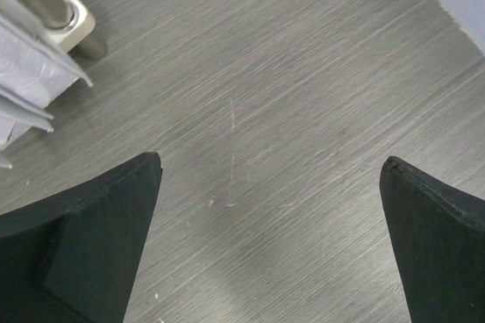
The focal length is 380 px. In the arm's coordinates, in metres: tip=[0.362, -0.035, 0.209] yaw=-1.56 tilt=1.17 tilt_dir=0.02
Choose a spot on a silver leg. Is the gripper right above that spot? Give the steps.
Silver leg: at (92, 48)
Where the gripper would land: (275, 202)
Gap right in the picture ≈ -0.169 m
Gap up in the picture ≈ 0.136 m
Picture right, in the arm's axes = (cos(yaw), sin(yaw)) = (cos(-1.56), sin(-1.56)) = (0.011, -1.000)
Picture up, in the arm's axes = (-sin(yaw), cos(yaw)) = (1.000, 0.011)
Move = gap right * picture right + gap up * picture up = -0.169 * (0.011, -1.000) + 0.136 * (1.000, 0.011) = (0.134, 0.170) m
Target = tip + move = (0.362, -0.035) + (0.134, 0.170) = (0.496, 0.135) m
Length of the move = sqrt(0.134^2 + 0.170^2) = 0.216 m
Lined up (within 0.02 m)? 0.216 >= 0.02, so no
